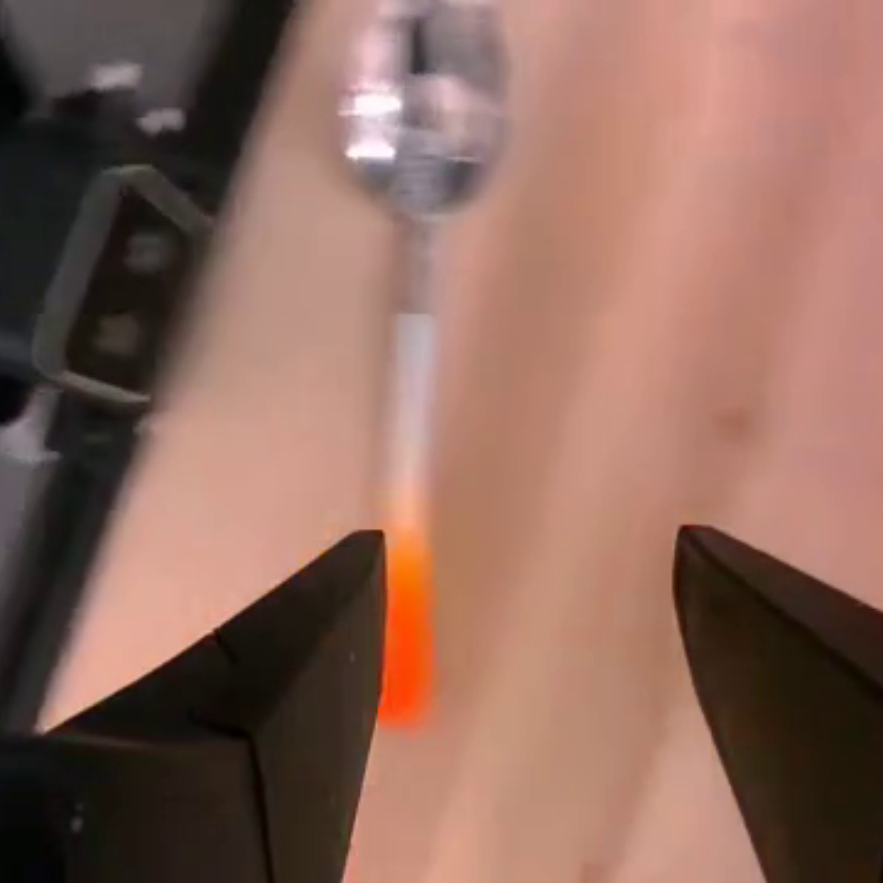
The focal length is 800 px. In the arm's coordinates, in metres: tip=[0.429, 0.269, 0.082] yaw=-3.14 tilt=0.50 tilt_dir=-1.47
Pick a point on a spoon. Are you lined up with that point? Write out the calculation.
Spoon: pixel (423, 118)
Spot straight below the gripper: (535, 563)
Gap right in the picture ~ -0.027 m
Gap up in the picture ~ 0.110 m
Picture right, in the arm's axes = (cos(yaw), sin(yaw)) = (cos(-3.14), sin(-3.14)) = (-1.000, -0.002)
Picture up, in the arm's axes = (-sin(yaw), cos(yaw)) = (0.002, -1.000)
Move = gap right * picture right + gap up * picture up = -0.027 * (-1.000, -0.002) + 0.110 * (0.002, -1.000) = (0.027, -0.110) m
Target = tip + move = (0.429, 0.269) + (0.027, -0.110) = (0.456, 0.159) m
Distance to move = sqrt(0.027**2 + (-0.110)**2) = 0.113 m
Lined up (within 0.02 m)? 0.113 >= 0.02, so no
